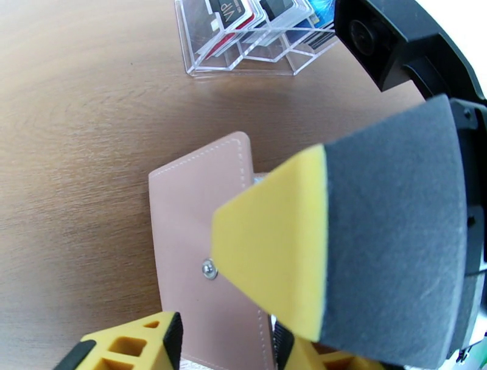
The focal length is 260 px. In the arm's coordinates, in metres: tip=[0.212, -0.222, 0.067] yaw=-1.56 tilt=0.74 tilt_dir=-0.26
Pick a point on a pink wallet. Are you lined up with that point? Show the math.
Pink wallet: pixel (227, 330)
Going straight down, the gripper lands at: (239, 317)
Offset right in the image: about -0.004 m
Offset up in the image: about -0.006 m
Image right, in the arm's axes = (cos(yaw), sin(yaw)) = (cos(-1.56), sin(-1.56)) = (0.011, -1.000)
Image up, in the arm's axes = (-sin(yaw), cos(yaw)) = (1.000, 0.011)
Move = offset right * image right + offset up * image up = -0.004 * (0.011, -1.000) + (-0.006) * (1.000, 0.011) = (-0.006, 0.004) m
Target = tip + move = (0.212, -0.222) + (-0.006, 0.004) = (0.206, -0.218) m
Distance to move = sqrt((-0.006)^2 + 0.004^2) = 0.007 m
Lined up (within 0.02 m)? 0.007 < 0.02, so yes
